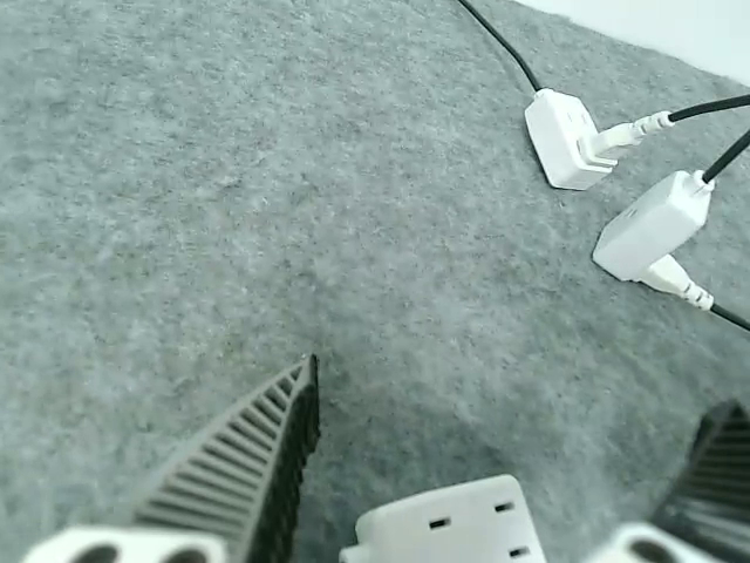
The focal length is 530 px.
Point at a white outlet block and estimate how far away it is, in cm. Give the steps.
Location: (452, 528)
Edges: (359, 518), (531, 518)
Size in pixels = 531 - 359 = 172 px
Physical size: about 5.1 cm
Depth = focal length * physical size / size in pixels = 530 * 5.1 / 172 = 15.7 cm
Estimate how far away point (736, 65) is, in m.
0.433
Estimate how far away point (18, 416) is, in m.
0.142
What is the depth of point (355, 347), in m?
0.187
